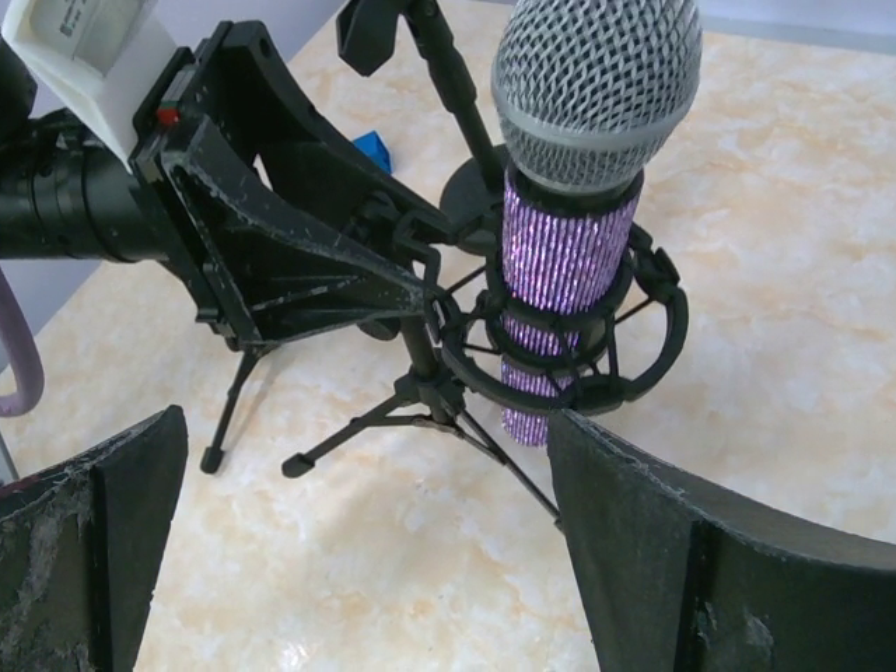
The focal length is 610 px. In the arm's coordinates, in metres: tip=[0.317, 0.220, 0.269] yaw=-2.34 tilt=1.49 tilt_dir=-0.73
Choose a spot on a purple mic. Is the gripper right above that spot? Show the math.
Purple mic: pixel (598, 59)
Spot straight below the gripper: (561, 612)
Offset right in the image ~ 0.072 m
Offset up in the image ~ 0.063 m
Image right, in the arm's axes = (cos(yaw), sin(yaw)) = (cos(-2.34), sin(-2.34)) = (-0.696, -0.718)
Image up, in the arm's axes = (-sin(yaw), cos(yaw)) = (0.718, -0.696)
Move = offset right * image right + offset up * image up = 0.072 * (-0.696, -0.718) + 0.063 * (0.718, -0.696) = (-0.005, -0.096) m
New position = tip + move = (0.317, 0.220) + (-0.005, -0.096) = (0.312, 0.124) m
Length of the move = sqrt((-0.005)**2 + (-0.096)**2) = 0.096 m
Lined up (within 0.02 m)? 0.096 >= 0.02, so no
